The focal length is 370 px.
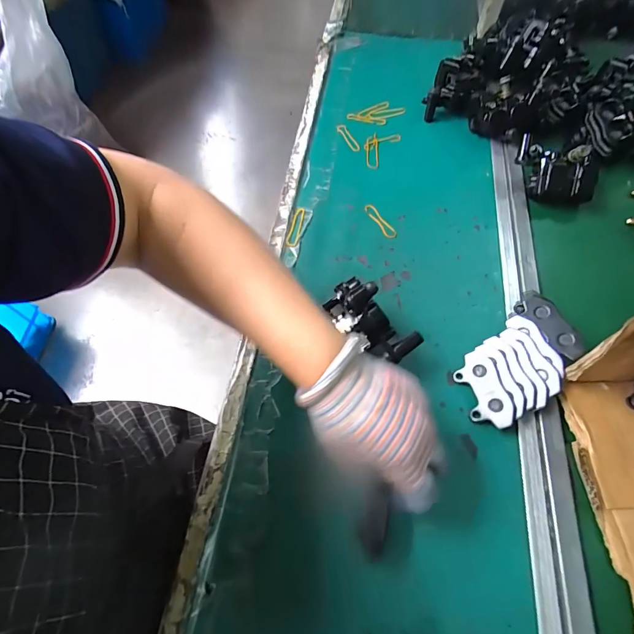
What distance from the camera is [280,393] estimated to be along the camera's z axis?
0.369 metres

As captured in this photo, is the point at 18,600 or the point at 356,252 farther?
the point at 356,252

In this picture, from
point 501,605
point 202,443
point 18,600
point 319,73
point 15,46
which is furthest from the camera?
point 15,46

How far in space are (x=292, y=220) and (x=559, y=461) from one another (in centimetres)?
38.4

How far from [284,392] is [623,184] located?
55.0 cm

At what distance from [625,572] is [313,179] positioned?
513 mm

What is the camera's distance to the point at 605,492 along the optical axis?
0.320 m

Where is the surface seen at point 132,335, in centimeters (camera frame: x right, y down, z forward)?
(-62.1, 6.3, 124.8)

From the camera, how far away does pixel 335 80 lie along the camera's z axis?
2.103 feet

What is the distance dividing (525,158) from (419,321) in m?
0.276

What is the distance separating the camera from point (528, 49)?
56.4 cm

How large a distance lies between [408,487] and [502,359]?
18.1 cm

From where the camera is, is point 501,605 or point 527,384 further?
point 527,384

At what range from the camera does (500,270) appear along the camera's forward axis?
1.437 ft

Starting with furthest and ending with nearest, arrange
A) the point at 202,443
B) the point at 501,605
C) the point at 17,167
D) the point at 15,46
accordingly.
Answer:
the point at 15,46
the point at 202,443
the point at 501,605
the point at 17,167

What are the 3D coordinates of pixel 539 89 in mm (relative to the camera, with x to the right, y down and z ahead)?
(309, -316, 517)

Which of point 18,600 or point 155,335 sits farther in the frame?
point 155,335

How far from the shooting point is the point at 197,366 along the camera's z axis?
1.194 m

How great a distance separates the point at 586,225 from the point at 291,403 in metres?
0.443

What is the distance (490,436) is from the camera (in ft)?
1.137

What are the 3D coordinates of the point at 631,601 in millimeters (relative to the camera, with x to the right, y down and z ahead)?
(243, 220, 288)

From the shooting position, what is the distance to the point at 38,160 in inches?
7.95

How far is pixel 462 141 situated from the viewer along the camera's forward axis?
564 millimetres
